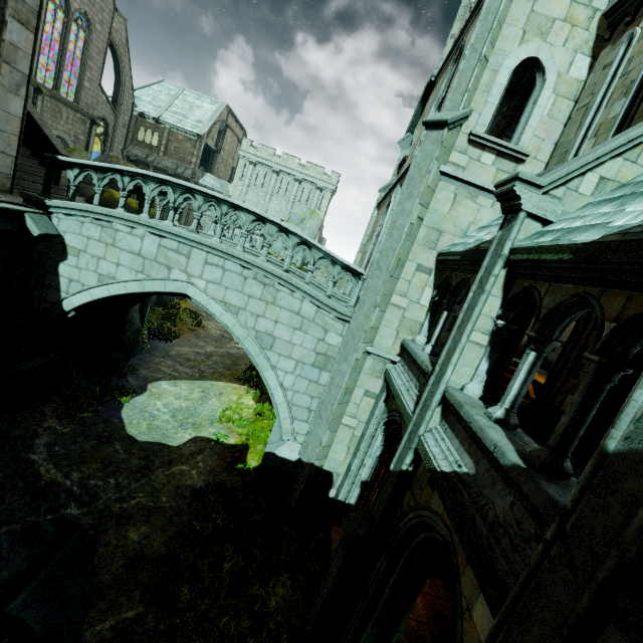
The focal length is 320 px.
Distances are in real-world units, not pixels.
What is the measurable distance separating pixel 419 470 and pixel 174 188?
28.9ft

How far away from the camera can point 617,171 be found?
4.54m

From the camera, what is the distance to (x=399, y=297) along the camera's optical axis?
8.39 meters

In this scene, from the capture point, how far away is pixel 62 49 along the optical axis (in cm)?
2547

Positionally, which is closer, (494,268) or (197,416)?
(494,268)

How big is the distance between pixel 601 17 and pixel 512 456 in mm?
9828

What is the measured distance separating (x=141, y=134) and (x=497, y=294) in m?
59.3

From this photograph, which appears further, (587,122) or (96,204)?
(96,204)

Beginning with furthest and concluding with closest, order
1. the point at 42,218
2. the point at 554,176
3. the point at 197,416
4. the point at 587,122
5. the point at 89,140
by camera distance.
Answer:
the point at 89,140 > the point at 197,416 > the point at 42,218 > the point at 587,122 > the point at 554,176

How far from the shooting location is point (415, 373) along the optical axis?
7168 millimetres

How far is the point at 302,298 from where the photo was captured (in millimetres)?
8758

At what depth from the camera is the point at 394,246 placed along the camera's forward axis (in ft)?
25.6

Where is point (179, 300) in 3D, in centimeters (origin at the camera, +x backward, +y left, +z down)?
(-2341, 1035, -150)

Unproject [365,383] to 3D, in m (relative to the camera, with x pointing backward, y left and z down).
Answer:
(-8.87, -1.21, 1.70)

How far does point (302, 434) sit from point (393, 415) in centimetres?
304

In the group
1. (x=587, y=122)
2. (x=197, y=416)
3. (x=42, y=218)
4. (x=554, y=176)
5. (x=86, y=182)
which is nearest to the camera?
(x=554, y=176)

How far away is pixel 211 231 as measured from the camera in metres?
11.7

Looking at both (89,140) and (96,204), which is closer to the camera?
(96,204)

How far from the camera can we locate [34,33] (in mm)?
8320

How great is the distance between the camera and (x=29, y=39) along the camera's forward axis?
8.27 m

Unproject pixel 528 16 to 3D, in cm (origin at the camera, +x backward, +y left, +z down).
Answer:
(-712, -459, -675)

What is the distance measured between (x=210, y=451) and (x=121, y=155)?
3778 cm

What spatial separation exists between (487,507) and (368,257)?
9.21 meters
